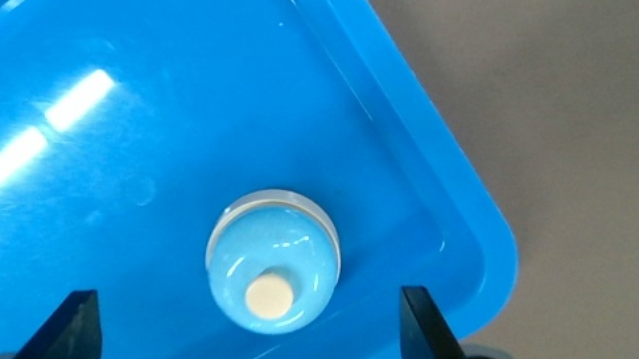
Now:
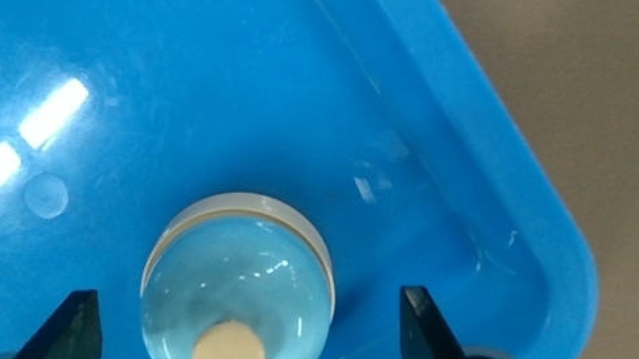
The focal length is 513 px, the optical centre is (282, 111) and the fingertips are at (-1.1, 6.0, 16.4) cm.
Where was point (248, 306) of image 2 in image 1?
[282, 264]
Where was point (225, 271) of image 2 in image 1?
[266, 242]
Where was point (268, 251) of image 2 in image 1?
[295, 229]
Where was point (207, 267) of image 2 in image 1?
[254, 239]
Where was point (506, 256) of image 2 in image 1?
[459, 236]
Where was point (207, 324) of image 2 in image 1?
[255, 275]
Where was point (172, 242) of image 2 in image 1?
[230, 222]
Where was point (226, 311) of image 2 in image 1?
[268, 267]
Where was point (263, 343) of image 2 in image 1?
[291, 289]
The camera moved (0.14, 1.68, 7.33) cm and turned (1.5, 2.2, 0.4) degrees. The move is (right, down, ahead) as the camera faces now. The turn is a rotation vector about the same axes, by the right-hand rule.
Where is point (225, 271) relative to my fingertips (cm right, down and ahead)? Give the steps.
Same point in image 1: (266, 242)
Lens distortion: small
Without the rotation = (266, 242) rotated by (-1.5, -2.2, -0.4) degrees = (247, 257)
Parallax in x = 247 - 225 = 22 px
Pixels from centre = 247 - 282 = -35 px
Depth = (focal length × move right - pixels from centre × move ahead) / parallax = (513 × 0.14 - (-35) × 7.33) / 22 = (71.82 - (-256.55)) / 22 = 328.37 / 22 = 14.9 cm
Right of the camera = (x - centre x) × depth / focal length = (225 - 282) × 14.9 / 513 = -1.7 cm
Down from the camera = (y - centre y) × depth / focal length = (271 - 111) × 14.9 / 513 = 4.6 cm
From the fingertips = (right, down, depth) - fingertips = (-1.7, 4.6, 14.9) - (-1.1, 6.0, 16.4) = (-0.6, -1.4, -1.5) cm
Is that point where the fingertips would close? maybe
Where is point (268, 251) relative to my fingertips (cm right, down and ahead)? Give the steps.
Same point in image 1: (295, 229)
Lens distortion: small
Without the rotation = (295, 229) rotated by (-1.5, -2.2, -0.4) degrees = (276, 243)
Parallax in x = 276 - 268 = 8 px, too small to triangulate
Depth ≈ 15.3 cm
Right of the camera = (x - centre x) × depth / focal length = (268 - 282) × 15.3 / 513 = -0.4 cm
Down from the camera = (y - centre y) × depth / focal length = (251 - 111) × 15.3 / 513 = 4.2 cm
From the fingertips = (right, down, depth) - fingertips = (-0.4, 4.2, 15.3) - (-1.1, 6.0, 16.4) = (0.7, -1.8, -1.1) cm
Is that point where the fingertips would close? no
